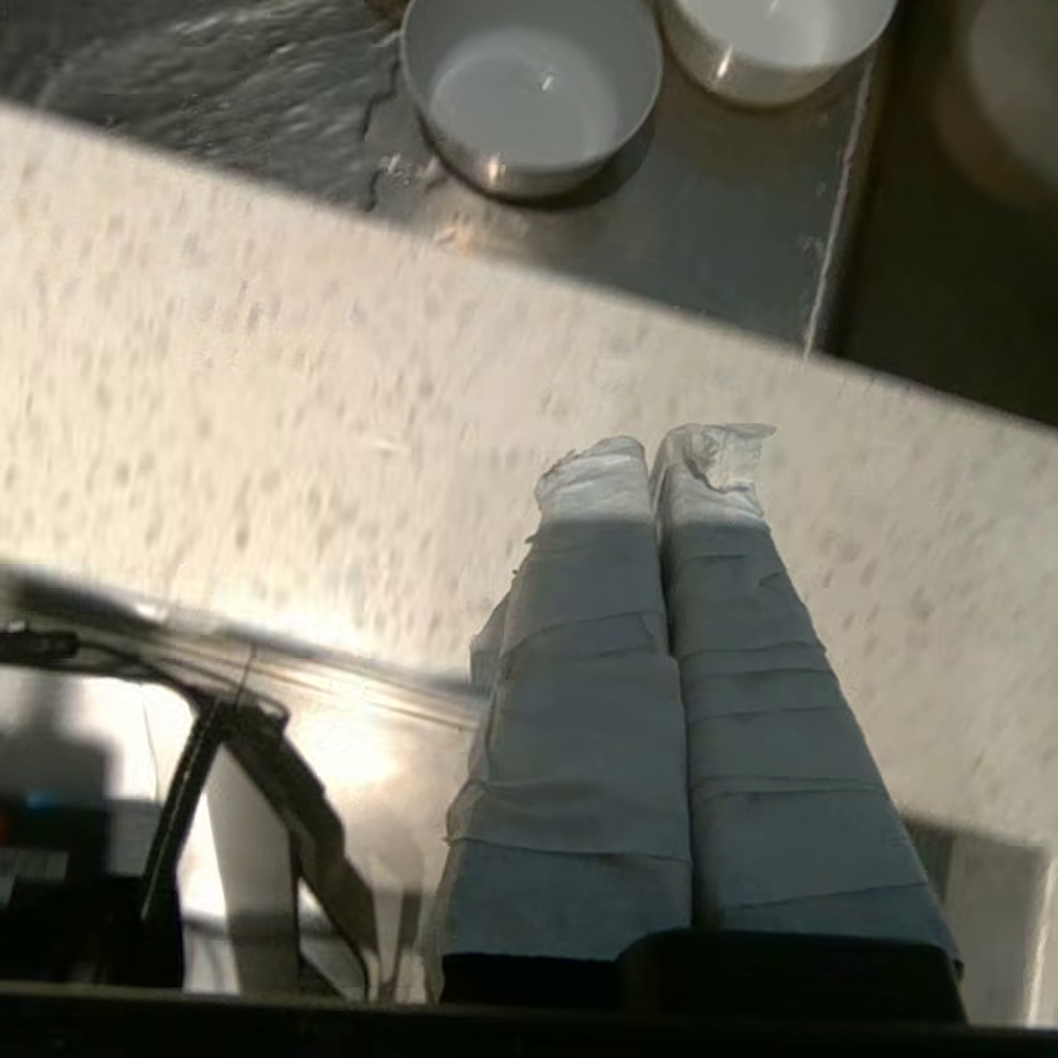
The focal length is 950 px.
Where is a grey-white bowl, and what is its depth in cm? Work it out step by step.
Position in the image: (529, 88)
Endpoints: (412, 102), (656, 102)
Apparent span = 656 - 412 = 244 px
Real span ≈ 11.8 cm
Depth = focal length × real span / apparent span = 950 × 11.8 / 244 = 45.9 cm
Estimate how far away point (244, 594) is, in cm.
19.7
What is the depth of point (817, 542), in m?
0.216
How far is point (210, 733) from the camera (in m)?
0.796
